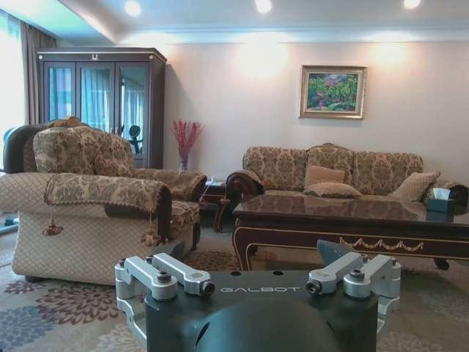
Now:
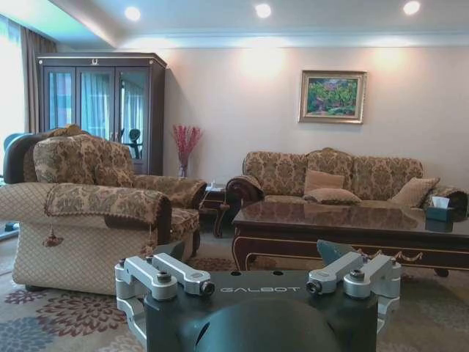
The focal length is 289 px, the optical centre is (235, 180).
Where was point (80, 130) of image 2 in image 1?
[80, 122]
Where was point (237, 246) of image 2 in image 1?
[238, 236]
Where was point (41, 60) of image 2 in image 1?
[41, 55]
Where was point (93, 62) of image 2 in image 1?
[93, 57]
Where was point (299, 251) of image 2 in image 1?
[299, 241]
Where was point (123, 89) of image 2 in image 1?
[123, 86]
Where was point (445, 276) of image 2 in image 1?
[446, 269]
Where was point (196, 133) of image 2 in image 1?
[196, 129]
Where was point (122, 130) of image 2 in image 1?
[122, 126]
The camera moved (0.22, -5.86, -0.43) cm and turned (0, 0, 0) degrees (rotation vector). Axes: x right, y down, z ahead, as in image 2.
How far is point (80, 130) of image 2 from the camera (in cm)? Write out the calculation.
Match in image 1: (80, 122)
Lens distortion: small
With the camera's turn undone = (80, 122) rotated by (0, 0, 0) degrees = (80, 122)
Parallax in y = 122 - 130 = -8 px, too small to triangulate
Estimated depth ≈ 204.7 cm
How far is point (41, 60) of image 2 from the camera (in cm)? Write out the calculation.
Match in image 1: (41, 55)
Lens distortion: small
With the camera's turn undone = (41, 55) rotated by (0, 0, 0) degrees = (41, 55)
Parallax in y = 55 - 60 = -5 px, too small to triangulate
Estimated depth ≈ 361.2 cm
